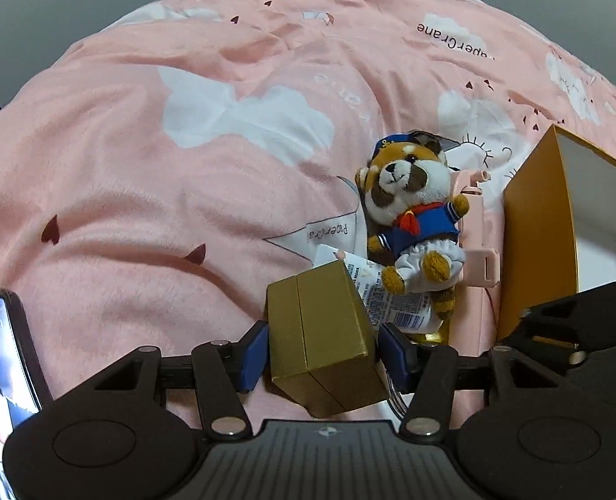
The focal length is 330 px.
Ranking the spot at column 548, row 355 and the spot at column 362, row 243 by depth, the farther comes out as the spot at column 362, row 243.
Out of the spot at column 302, row 73 and the spot at column 195, row 115, closest to the camera is the spot at column 195, row 115.
The image puts the spot at column 287, row 353 at a depth of 0.138 meters.
The spot at column 533, row 332 has a depth from the camera of 0.157 meters.
